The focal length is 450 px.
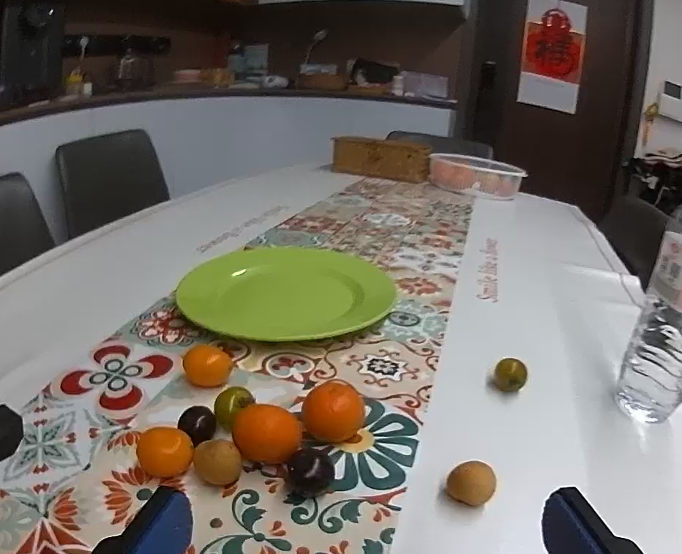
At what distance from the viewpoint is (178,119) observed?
152.8 cm

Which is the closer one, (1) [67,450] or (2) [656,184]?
(1) [67,450]

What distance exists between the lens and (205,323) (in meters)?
0.368

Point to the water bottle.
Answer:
(678, 308)

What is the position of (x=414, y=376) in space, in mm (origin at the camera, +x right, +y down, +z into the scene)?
(58, 78, 347)

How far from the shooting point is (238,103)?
1881 mm

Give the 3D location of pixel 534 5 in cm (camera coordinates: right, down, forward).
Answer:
(101.0, -156.2, 200.9)

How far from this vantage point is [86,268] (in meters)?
0.536

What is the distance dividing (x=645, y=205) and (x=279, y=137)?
1.821 metres

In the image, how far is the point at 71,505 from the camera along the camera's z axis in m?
0.201

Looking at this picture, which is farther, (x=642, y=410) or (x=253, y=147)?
(x=253, y=147)

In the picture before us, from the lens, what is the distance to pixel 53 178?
3.425ft

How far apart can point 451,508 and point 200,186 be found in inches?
66.90

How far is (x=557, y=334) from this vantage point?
0.435m

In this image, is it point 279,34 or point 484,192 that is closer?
point 484,192

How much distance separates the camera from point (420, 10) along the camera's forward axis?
1958mm

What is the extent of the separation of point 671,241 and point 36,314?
0.604 m
